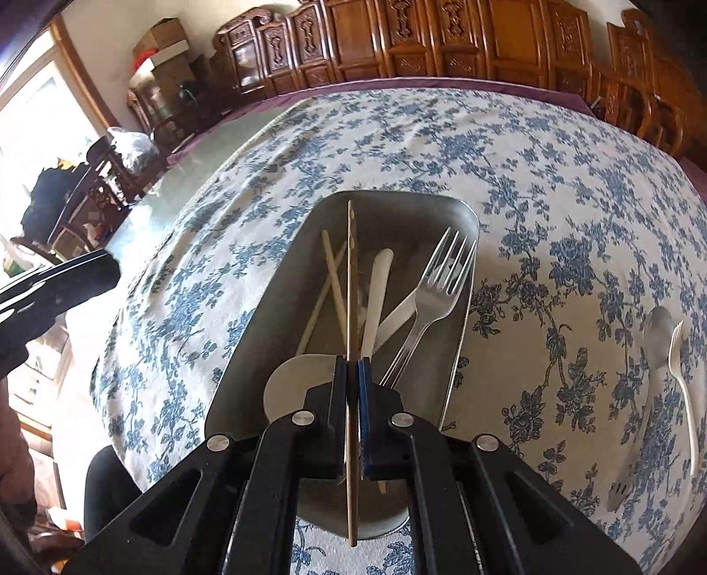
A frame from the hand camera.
[INFO] more remote of the point at x=137, y=389 and the point at x=380, y=524: the point at x=137, y=389
[INFO] the point at x=313, y=340 depth from viewpoint: 7.9 in
[INFO] the point at x=301, y=106 z-depth: 20.9 in
